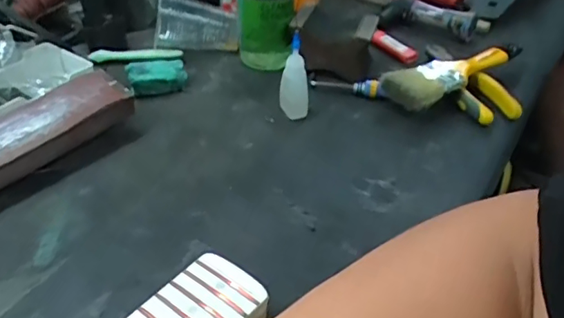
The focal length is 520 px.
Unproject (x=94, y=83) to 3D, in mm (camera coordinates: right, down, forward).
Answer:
(-175, -70, 481)

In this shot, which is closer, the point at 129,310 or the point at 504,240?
the point at 504,240

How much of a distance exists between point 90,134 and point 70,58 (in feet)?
0.37

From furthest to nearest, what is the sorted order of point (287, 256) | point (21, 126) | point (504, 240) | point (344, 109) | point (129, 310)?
point (344, 109)
point (21, 126)
point (287, 256)
point (129, 310)
point (504, 240)

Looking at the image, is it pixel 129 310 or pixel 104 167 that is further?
pixel 104 167

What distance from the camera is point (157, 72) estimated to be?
1.788 ft

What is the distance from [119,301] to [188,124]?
0.21 meters

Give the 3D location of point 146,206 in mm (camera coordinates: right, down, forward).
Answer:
(-113, 39, 428)

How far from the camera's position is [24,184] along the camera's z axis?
429 mm

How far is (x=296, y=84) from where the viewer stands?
1.689 feet

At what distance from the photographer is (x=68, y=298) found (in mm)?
357

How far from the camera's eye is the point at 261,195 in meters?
0.44

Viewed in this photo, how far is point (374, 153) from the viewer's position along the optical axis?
1.572 ft

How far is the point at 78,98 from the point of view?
463 millimetres

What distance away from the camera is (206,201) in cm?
42.9

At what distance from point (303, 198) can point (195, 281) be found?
0.13 meters

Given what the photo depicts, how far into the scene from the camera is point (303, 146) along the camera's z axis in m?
0.50

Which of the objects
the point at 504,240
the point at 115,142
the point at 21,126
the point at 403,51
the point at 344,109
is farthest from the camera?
the point at 403,51

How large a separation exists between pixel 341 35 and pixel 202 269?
346 millimetres

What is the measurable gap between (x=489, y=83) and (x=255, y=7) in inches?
10.65

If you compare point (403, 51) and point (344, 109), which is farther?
point (403, 51)

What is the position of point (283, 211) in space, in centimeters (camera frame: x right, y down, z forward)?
(0.1, 4.4, 42.7)

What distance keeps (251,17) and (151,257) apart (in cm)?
31.0
